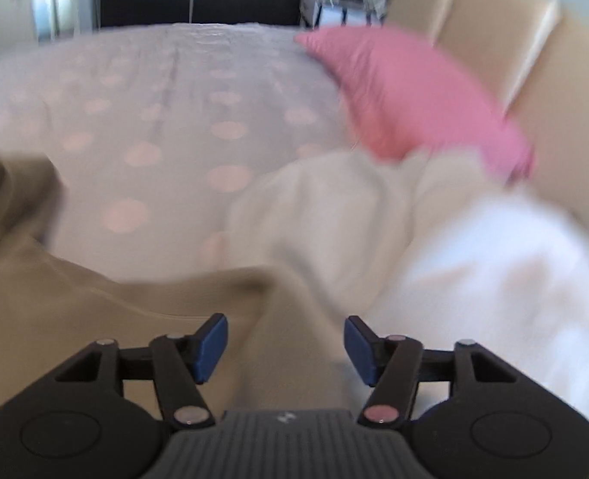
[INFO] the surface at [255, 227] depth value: 36 cm
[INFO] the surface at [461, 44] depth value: 85 cm
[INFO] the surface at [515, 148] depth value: 65 cm
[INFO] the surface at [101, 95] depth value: 64 cm
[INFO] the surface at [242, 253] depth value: 35 cm
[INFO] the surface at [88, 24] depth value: 158 cm
